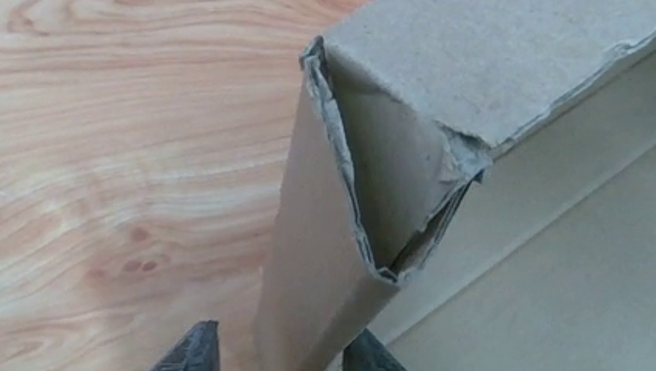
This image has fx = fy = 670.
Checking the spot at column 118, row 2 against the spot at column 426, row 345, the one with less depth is the spot at column 426, row 345.
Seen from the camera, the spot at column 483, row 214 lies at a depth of 22.8 cm.
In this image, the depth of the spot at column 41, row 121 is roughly 22.3 cm.
